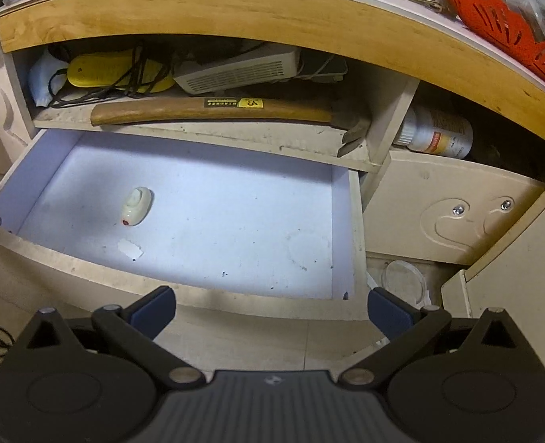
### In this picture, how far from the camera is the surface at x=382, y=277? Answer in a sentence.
The depth is 438 mm.

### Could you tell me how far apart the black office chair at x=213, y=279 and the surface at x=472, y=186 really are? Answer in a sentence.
The camera can't see the black office chair from here.

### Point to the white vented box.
x=237, y=69

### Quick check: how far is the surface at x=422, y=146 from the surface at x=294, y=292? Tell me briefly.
Around 224 mm.

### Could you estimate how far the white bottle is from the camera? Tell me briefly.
About 299 mm from the camera.

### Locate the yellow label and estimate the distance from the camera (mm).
x=250, y=103, 303 mm

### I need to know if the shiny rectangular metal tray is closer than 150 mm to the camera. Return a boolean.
I can't spot any shiny rectangular metal tray.

